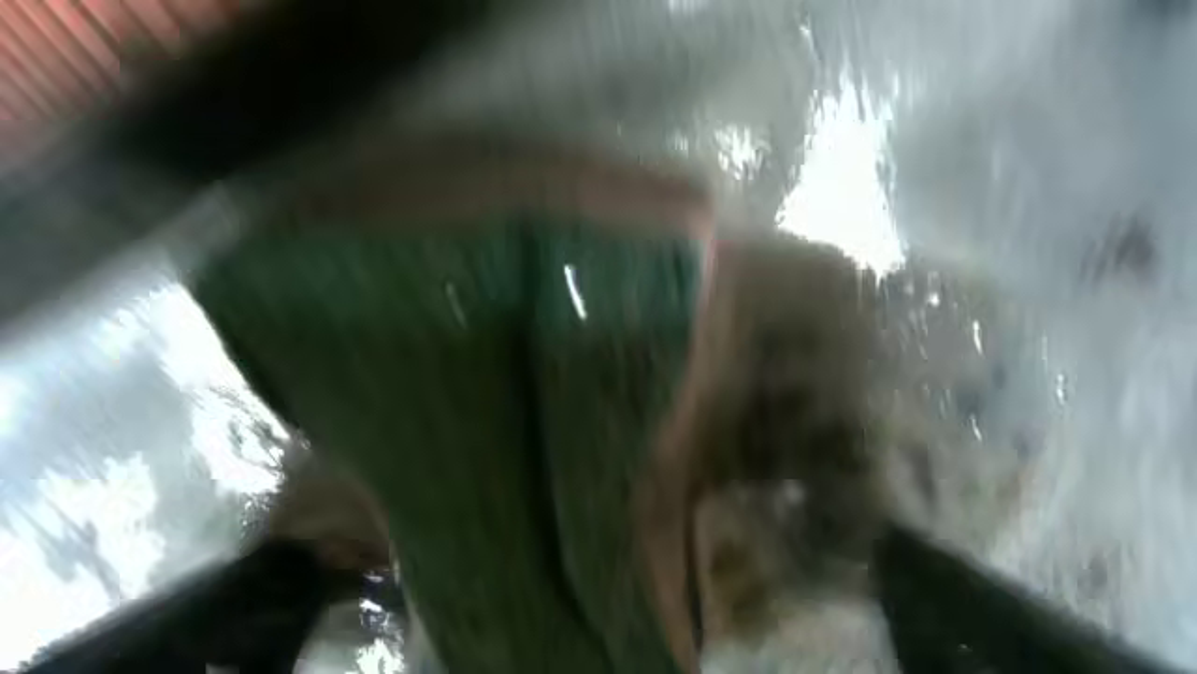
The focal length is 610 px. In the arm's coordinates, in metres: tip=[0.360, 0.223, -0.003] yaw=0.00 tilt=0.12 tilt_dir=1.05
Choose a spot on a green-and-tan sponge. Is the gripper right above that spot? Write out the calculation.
Green-and-tan sponge: at (524, 412)
Going straight down, the gripper lands at: (593, 553)
Offset right in the picture ≈ -0.010 m
Offset up in the picture ≈ 0.026 m
Picture right, in the arm's axes = (cos(yaw), sin(yaw)) = (cos(0.00), sin(0.00)) = (1.000, 0.000)
Picture up, in the arm's axes = (-sin(yaw), cos(yaw)) = (0.000, 1.000)
Move = offset right · picture right + offset up · picture up = -0.010 · (1.000, 0.000) + 0.026 · (0.000, 1.000) = (-0.010, 0.026) m
Target = tip + move = (0.360, 0.223) + (-0.010, 0.026) = (0.350, 0.249) m
Distance to move = √((-0.010)² + 0.026²) = 0.028 m
Lined up (within 0.02 m)? 0.028 ≥ 0.02, so no
